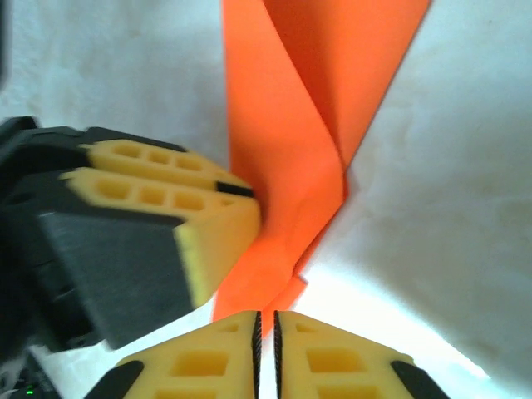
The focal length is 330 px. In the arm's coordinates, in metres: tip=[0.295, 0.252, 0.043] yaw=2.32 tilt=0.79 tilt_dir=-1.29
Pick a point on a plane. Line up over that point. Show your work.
Plane: pixel (299, 125)
Where the gripper would land: (330, 291)
Gap right in the picture ≈ -0.011 m
Gap up in the picture ≈ 0.059 m
Picture right, in the arm's axes = (cos(yaw), sin(yaw)) = (cos(2.32), sin(2.32)) = (-0.681, 0.732)
Picture up, in the arm's axes = (-sin(yaw), cos(yaw)) = (-0.732, -0.681)
Move = gap right * picture right + gap up * picture up = -0.011 * (-0.681, 0.732) + 0.059 * (-0.732, -0.681) = (-0.036, -0.048) m
Goal = tip + move = (0.295, 0.252) + (-0.036, -0.048) = (0.259, 0.204) m
Distance to move = sqrt((-0.036)^2 + (-0.048)^2) = 0.060 m
Lined up before the move (within 0.02 m)? 0.060 >= 0.02, so no
